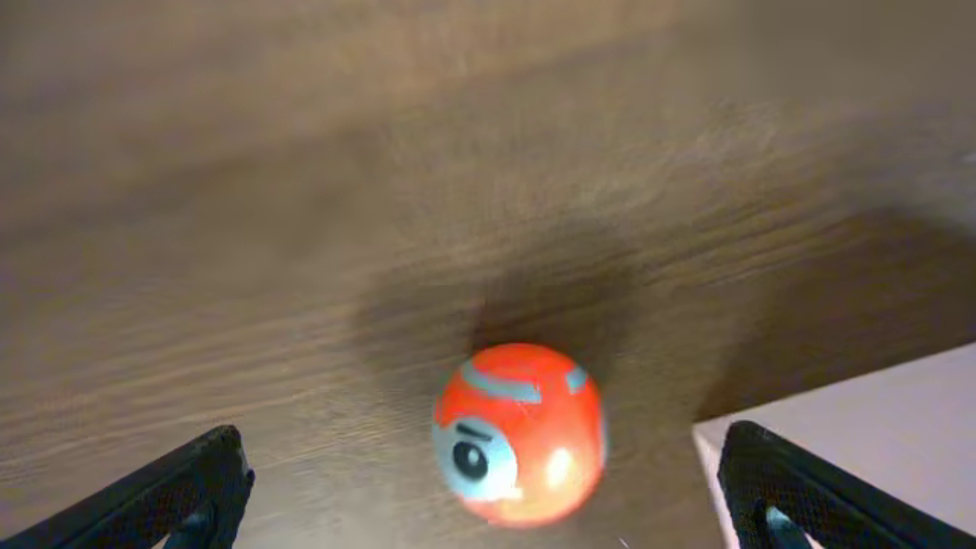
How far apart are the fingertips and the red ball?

6.4 cm

